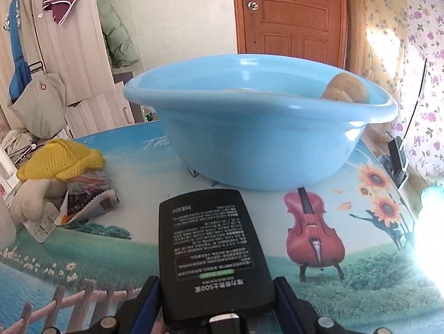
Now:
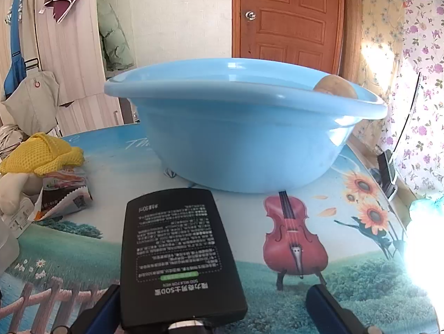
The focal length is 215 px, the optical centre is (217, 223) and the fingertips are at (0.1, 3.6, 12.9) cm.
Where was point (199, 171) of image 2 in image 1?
[222, 172]
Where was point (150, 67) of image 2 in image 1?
[162, 68]
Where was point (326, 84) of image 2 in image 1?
[338, 82]
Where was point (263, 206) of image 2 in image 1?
[283, 202]
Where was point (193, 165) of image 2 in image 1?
[216, 165]
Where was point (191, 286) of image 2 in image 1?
[228, 283]
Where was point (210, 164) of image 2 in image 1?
[233, 165]
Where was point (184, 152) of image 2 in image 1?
[206, 154]
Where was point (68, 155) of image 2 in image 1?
[88, 158]
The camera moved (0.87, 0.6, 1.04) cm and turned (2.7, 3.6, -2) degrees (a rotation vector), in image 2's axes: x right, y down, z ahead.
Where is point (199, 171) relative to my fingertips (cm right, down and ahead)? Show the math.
In image 1: (222, 172)
Lens distortion: too large to triangulate
Estimated depth ~ 15.4 cm
Right of the camera = (x - centre x) * depth / focal length = (199 - 217) * 15.4 / 215 = -1.3 cm
Down from the camera = (y - centre y) * depth / focal length = (171 - 223) * 15.4 / 215 = -3.7 cm
Offset = (right, down, depth) - fingertips = (-1.3, -3.7, 15.4) - (0.1, 3.6, 12.9) = (-1.4, -7.3, 2.5) cm
Between the fingers? no
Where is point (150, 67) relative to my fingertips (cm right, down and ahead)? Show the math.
In image 1: (162, 68)
Lens distortion: too large to triangulate
Estimated depth ~ 19.5 cm
Right of the camera ~ -7.8 cm
Down from the camera ~ -18.3 cm
Offset = (right, down, depth) - fingertips = (-7.8, -18.3, 19.5) - (0.1, 3.6, 12.9) = (-7.9, -21.9, 6.6) cm
Between the fingers? no
